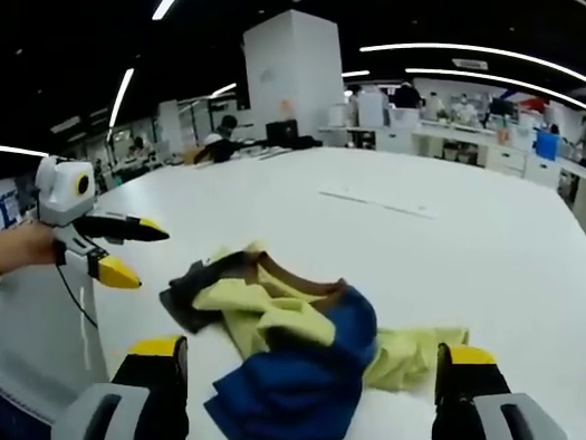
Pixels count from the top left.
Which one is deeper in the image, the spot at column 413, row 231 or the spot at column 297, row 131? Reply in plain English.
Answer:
Comparing how far the spot at column 297, row 131 and the spot at column 413, row 231 are from the camera, the farther is the spot at column 297, row 131.
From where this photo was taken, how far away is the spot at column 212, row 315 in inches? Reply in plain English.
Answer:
The distance from the camera to the spot at column 212, row 315 is 10.6 in.
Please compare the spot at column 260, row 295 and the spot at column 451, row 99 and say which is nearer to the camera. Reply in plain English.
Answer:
The nearer to the camera, of the spot at column 260, row 295 and the spot at column 451, row 99, is the spot at column 260, row 295.
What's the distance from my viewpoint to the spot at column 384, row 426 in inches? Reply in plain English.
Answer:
Looking through the camera, the spot at column 384, row 426 is about 4.9 in away.
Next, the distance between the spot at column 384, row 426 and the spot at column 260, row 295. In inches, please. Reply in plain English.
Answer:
Between the spot at column 384, row 426 and the spot at column 260, row 295, the distance is 7.1 in.
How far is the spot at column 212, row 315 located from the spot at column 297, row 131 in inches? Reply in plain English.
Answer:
A string stretched from the spot at column 212, row 315 to the spot at column 297, row 131 would measure 116.9 in.
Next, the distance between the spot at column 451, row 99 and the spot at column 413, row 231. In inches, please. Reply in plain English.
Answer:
The straight-line distance between the spot at column 451, row 99 and the spot at column 413, row 231 is 250.6 in.
